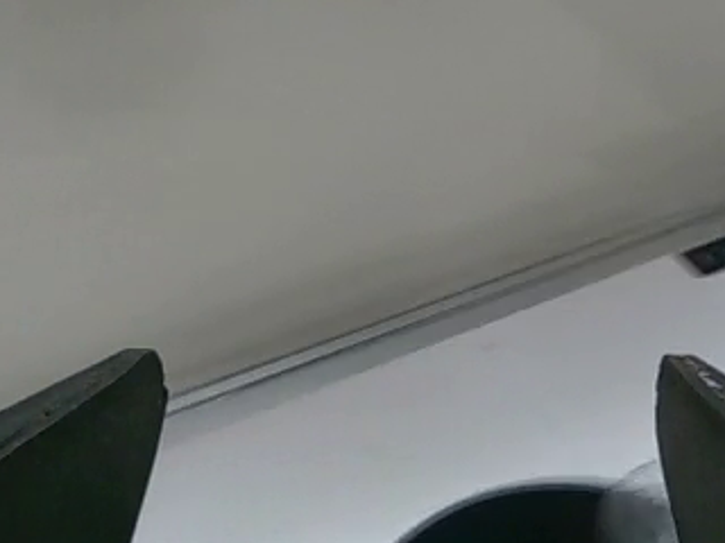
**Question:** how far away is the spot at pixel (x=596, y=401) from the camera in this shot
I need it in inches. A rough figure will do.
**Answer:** 26in.

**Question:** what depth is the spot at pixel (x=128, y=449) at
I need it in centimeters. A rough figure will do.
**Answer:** 14cm.

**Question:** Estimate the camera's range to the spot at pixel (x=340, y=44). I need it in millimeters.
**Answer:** 539mm.

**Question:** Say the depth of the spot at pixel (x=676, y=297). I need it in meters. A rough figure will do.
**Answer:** 0.74m.

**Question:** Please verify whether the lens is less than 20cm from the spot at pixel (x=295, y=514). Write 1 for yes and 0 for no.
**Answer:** 0

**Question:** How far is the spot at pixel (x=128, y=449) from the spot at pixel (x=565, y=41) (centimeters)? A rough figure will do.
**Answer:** 54cm.

